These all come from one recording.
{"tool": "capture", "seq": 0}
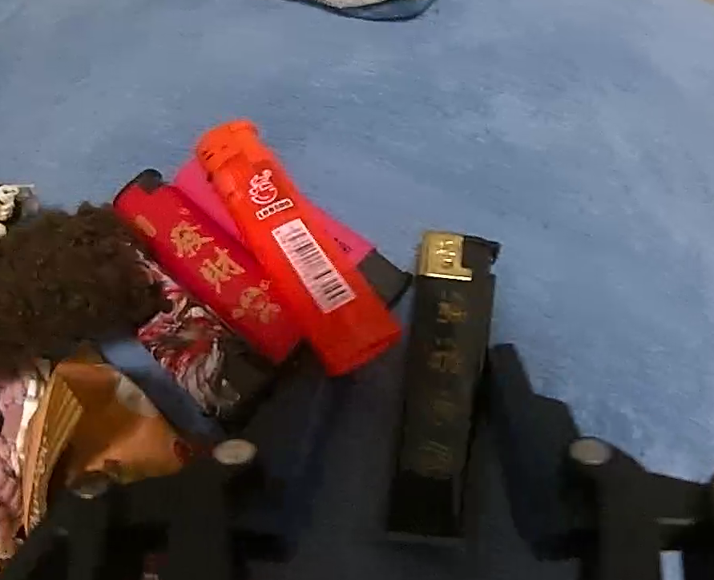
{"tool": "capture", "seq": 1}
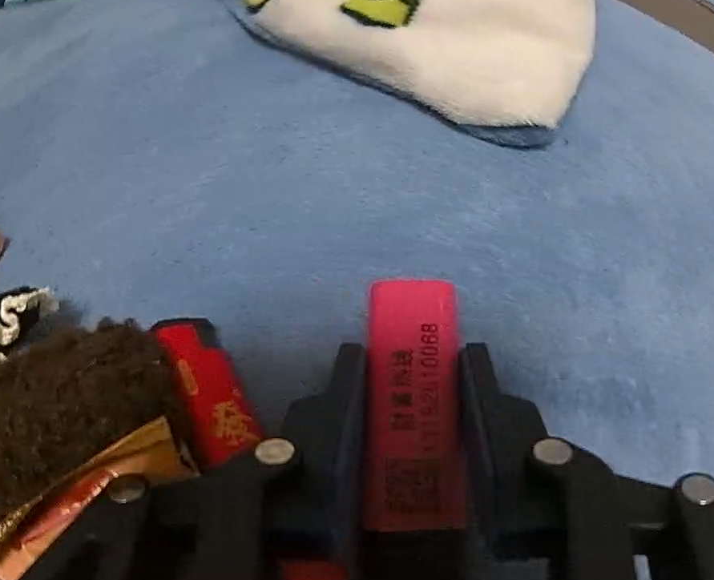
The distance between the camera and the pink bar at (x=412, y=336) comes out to 11 cm.
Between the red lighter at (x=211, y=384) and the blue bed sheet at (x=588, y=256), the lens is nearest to the red lighter.
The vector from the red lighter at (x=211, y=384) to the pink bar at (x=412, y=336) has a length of 5 cm.
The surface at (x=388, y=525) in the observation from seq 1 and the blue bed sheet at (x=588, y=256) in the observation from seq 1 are 11 cm apart.
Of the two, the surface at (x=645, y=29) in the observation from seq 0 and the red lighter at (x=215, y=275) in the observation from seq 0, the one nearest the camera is the red lighter at (x=215, y=275) in the observation from seq 0.
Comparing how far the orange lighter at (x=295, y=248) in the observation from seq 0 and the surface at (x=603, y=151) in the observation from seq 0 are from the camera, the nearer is the orange lighter at (x=295, y=248) in the observation from seq 0.
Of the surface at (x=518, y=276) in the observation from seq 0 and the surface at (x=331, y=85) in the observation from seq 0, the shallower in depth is the surface at (x=518, y=276) in the observation from seq 0.
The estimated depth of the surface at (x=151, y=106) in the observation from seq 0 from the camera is 17 cm.
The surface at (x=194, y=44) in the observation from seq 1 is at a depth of 22 cm.
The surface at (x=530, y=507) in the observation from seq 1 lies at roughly 7 cm from the camera.
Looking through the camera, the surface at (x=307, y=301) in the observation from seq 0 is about 12 cm away.
